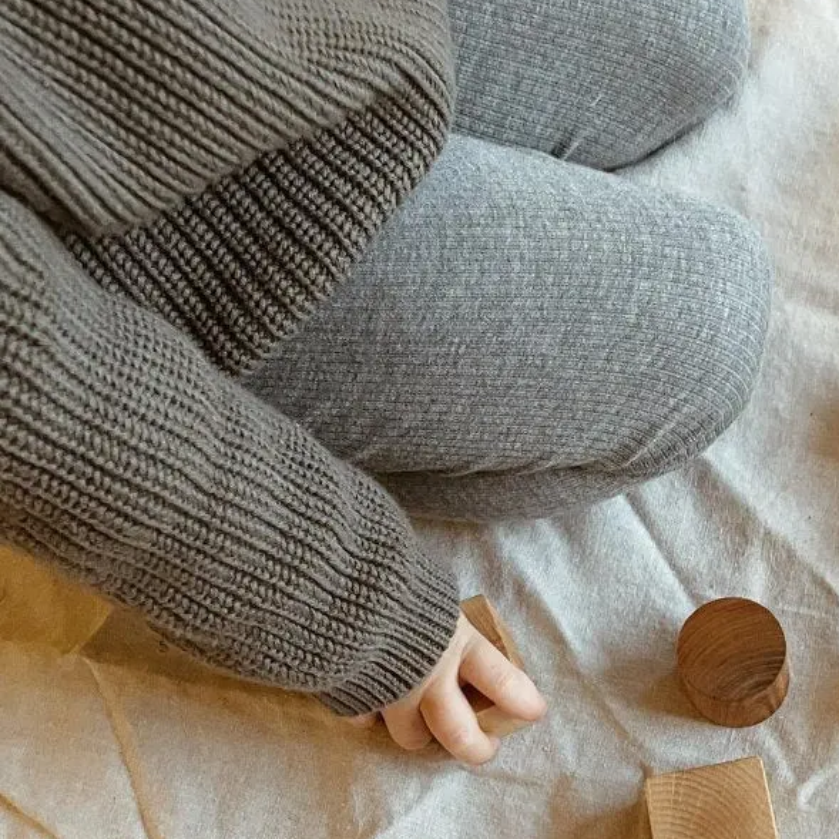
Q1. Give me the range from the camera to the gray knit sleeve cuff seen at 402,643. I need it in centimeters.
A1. 77 cm

